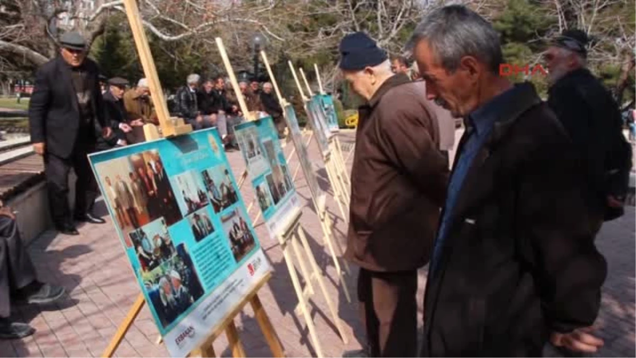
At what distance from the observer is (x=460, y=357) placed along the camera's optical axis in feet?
5.64

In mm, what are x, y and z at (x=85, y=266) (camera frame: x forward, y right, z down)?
(5391, -2068, 776)

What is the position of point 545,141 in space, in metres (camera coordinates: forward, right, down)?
(1.52, 0.57, -0.09)

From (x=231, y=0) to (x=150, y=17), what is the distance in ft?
6.19

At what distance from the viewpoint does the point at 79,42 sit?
584 centimetres

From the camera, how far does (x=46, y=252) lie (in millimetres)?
5676

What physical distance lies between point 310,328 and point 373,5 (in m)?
15.8

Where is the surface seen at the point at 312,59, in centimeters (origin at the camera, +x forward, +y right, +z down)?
(2261, -19, -444)

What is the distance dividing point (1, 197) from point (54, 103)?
4.17 ft

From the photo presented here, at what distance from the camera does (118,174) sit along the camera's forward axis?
2.11 metres

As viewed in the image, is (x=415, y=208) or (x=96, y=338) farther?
(x=96, y=338)

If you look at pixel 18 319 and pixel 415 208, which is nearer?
pixel 415 208

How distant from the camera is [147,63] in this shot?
2438 mm

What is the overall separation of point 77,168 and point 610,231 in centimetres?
601

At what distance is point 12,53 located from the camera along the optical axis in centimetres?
1608

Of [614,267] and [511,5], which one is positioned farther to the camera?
[511,5]

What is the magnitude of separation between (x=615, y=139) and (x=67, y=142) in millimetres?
4851

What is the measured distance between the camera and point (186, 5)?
512 inches

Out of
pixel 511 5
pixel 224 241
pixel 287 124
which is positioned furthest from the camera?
pixel 511 5

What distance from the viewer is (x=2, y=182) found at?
18.9 ft

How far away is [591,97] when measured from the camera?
354 centimetres

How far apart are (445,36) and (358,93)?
160 centimetres

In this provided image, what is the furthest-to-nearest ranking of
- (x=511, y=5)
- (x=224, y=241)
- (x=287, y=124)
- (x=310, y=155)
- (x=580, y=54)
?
(x=511, y=5), (x=310, y=155), (x=287, y=124), (x=580, y=54), (x=224, y=241)
